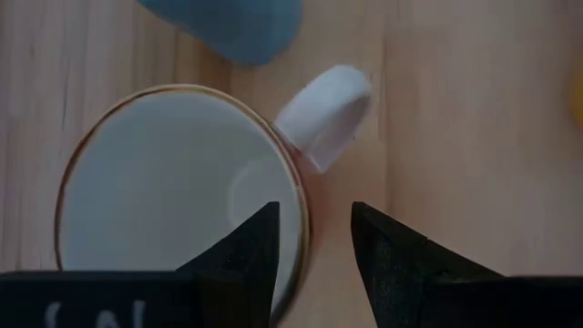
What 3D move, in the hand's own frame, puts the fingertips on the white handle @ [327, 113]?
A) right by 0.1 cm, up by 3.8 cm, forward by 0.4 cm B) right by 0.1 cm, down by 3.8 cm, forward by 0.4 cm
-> A)
